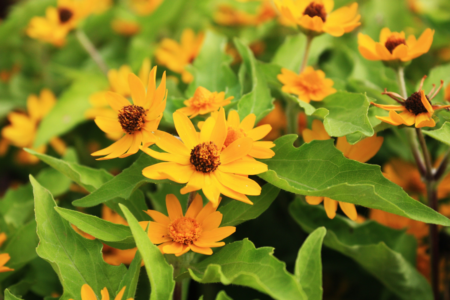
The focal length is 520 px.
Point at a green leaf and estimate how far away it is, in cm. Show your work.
Location: (249, 270)
Endpoints: (191, 265), (299, 283)
Size in pixels = sqrt((299 - 191)^2 + (283 - 265)^2) = 109 px
Physical size ≈ 2.5 cm
Distance = focal length * physical size / size in pixels = 520 * 2.5 / 109 = 11.9 cm
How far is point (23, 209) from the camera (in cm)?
16.5
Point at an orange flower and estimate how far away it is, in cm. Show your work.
Location: (349, 153)
Endpoints: (334, 217), (344, 137)
Size in pixels = sqrt((344 - 334)^2 + (217 - 137)^2) = 81 px
Physical size ≈ 2.2 cm
Distance = focal length * physical size / size in pixels = 520 * 2.2 / 81 = 14.1 cm
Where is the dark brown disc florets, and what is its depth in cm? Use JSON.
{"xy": [205, 157], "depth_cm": 12.4}
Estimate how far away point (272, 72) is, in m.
0.16
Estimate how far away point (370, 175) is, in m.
0.13
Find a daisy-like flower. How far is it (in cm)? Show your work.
Location: (206, 160)
Endpoints: (142, 148), (260, 186)
Size in pixels = sqrt((260 - 142)^2 + (186 - 148)^2) = 124 px
Physical size ≈ 3.0 cm
Distance = focal length * physical size / size in pixels = 520 * 3.0 / 124 = 12.6 cm
